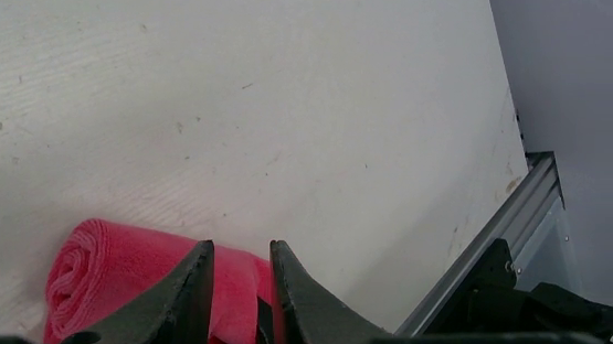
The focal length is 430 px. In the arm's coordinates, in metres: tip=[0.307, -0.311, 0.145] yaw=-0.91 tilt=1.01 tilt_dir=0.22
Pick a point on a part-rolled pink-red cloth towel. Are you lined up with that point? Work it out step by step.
Part-rolled pink-red cloth towel: pixel (108, 261)
Going straight down, the gripper lands at: (136, 223)
Offset right in the picture ≈ -0.022 m
Offset up in the picture ≈ -0.016 m
Picture right, in the arm's axes = (cos(yaw), sin(yaw)) = (cos(-0.91), sin(-0.91)) = (0.614, -0.790)
Picture up, in the arm's axes = (-sin(yaw), cos(yaw)) = (0.790, 0.614)
Move = offset right × picture right + offset up × picture up = -0.022 × (0.614, -0.790) + (-0.016) × (0.790, 0.614) = (-0.026, 0.008) m
New position = tip + move = (0.307, -0.311) + (-0.026, 0.008) = (0.281, -0.303) m
Distance to move = √((-0.026)² + 0.008²) = 0.027 m
Lined up (within 0.02 m)? 0.027 ≥ 0.02, so no
